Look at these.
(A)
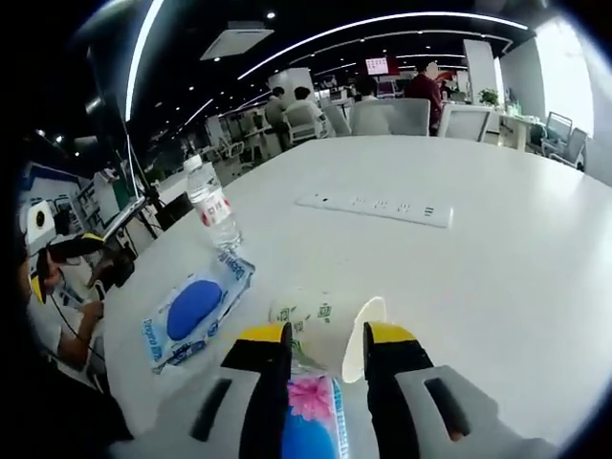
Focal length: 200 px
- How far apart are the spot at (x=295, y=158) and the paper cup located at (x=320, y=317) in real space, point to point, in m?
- About 0.740 meters apart.
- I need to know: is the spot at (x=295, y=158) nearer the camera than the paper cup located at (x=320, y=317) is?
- No.
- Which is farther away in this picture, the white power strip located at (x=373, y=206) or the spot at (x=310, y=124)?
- The spot at (x=310, y=124) is further.
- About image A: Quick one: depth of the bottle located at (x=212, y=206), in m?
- 0.287 meters.
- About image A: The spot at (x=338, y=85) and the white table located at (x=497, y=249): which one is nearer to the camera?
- The white table located at (x=497, y=249) sits closer.
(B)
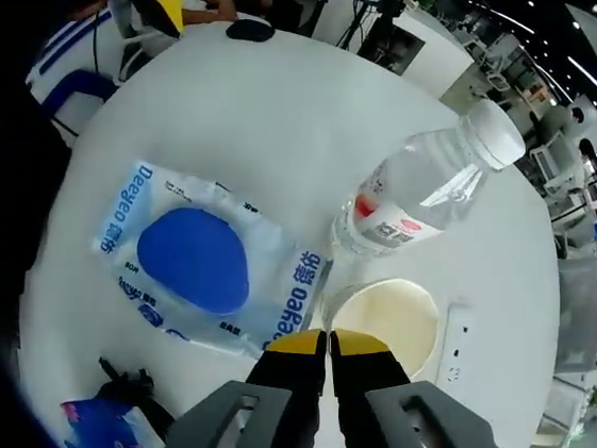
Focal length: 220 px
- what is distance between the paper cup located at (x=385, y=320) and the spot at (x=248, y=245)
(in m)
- Close to 0.122 meters.
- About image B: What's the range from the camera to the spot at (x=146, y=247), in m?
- That's 0.169 meters.
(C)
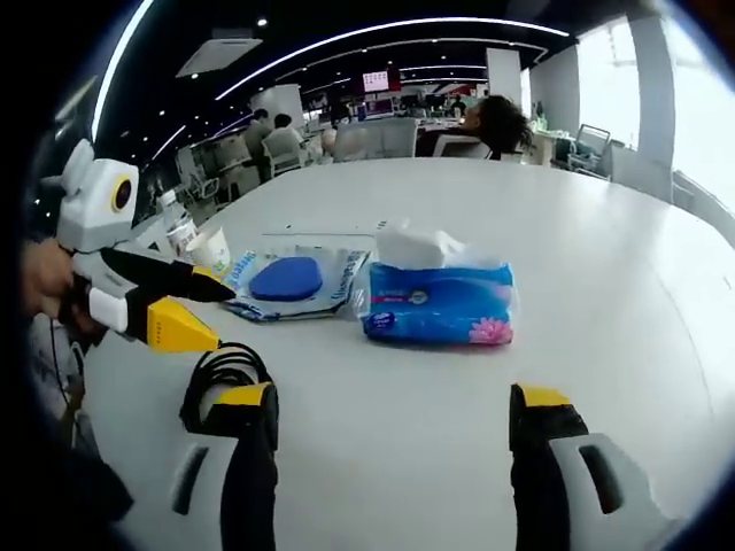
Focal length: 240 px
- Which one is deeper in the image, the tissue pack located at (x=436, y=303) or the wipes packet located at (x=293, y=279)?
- The wipes packet.
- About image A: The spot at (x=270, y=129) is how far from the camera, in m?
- 3.350 meters.
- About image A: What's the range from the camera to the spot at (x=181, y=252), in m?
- 0.395 meters from the camera.
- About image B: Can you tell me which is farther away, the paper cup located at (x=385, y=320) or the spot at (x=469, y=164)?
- The paper cup located at (x=385, y=320) is the farther one.
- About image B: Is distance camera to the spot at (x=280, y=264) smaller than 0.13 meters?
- No.
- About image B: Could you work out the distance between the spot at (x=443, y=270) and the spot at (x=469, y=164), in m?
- ~0.201 meters
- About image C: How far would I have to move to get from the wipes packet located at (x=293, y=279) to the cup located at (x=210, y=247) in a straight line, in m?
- Around 0.152 meters, point to point.
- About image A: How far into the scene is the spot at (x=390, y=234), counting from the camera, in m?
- The depth is 0.282 meters.
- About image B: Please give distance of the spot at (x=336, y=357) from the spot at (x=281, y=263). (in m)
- Just about 0.109 meters.
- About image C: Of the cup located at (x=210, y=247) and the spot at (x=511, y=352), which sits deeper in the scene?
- That would be the cup located at (x=210, y=247).
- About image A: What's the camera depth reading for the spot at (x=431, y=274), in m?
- Estimated at 0.209 meters.
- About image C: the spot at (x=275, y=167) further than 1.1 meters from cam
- Yes.
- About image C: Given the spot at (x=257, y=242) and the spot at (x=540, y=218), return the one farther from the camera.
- That would be the spot at (x=257, y=242).
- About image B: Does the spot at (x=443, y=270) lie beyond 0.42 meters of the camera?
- No.
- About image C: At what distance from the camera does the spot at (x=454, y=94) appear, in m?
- It's 3.816 meters away.
